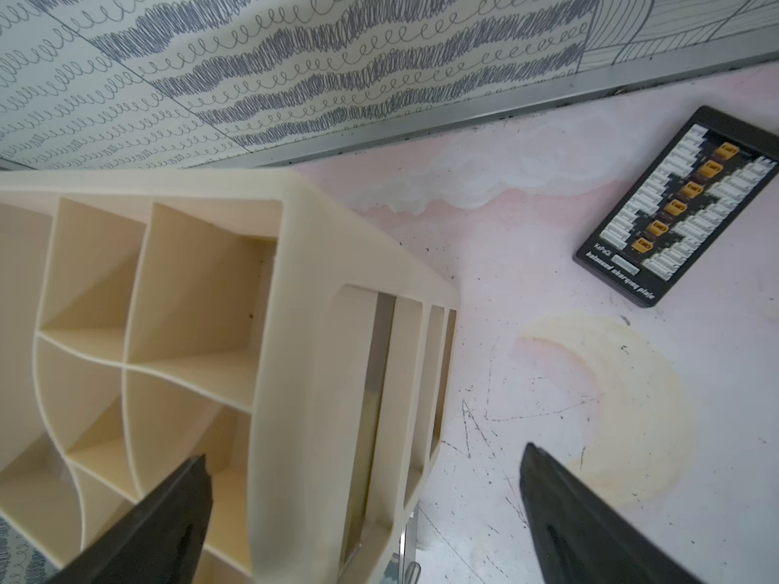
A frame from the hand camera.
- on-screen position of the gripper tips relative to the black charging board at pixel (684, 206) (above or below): below
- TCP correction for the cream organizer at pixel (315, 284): left: 1 centimeter, then up: 5 centimeters
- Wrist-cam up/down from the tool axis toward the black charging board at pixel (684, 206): up
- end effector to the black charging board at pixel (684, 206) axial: 19 centimeters
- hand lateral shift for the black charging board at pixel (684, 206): right: 25 centimeters
